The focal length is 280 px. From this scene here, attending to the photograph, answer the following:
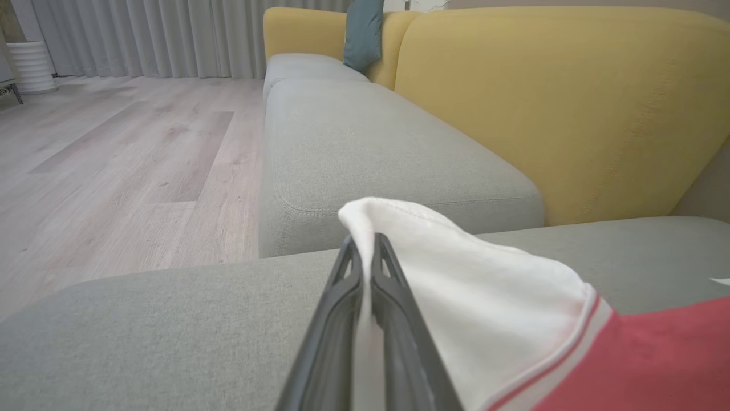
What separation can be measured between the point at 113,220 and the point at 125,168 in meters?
0.427

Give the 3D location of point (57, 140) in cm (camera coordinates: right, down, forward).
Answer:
(-159.2, -40.3, 135.3)

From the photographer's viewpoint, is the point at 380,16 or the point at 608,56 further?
the point at 380,16

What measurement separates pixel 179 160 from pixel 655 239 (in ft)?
5.184

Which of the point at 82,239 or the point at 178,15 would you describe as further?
the point at 178,15

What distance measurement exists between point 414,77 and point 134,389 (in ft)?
4.195

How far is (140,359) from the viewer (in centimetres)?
19.1

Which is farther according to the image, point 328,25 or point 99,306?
point 328,25

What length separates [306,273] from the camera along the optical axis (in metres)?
0.281

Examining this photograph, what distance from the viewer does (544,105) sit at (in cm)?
60.3

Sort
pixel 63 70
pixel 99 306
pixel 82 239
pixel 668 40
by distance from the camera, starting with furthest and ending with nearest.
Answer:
pixel 63 70 > pixel 82 239 > pixel 668 40 > pixel 99 306

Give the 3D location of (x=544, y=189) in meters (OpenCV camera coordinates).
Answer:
(0.400, -0.064, 0.613)

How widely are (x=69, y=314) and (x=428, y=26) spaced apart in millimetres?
1300

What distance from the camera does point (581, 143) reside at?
534mm

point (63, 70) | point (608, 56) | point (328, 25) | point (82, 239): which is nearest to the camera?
point (608, 56)

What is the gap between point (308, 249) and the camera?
1.433ft

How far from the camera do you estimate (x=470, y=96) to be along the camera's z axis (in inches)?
32.98

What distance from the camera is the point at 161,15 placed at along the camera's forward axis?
100.91 inches

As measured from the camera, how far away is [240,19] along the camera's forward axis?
2.773 metres

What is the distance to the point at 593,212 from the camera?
549 millimetres

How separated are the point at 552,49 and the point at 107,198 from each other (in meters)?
1.425

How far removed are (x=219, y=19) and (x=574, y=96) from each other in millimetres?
3380

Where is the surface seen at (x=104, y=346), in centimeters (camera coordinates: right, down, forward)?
(-19.4, 9.6, 19.8)
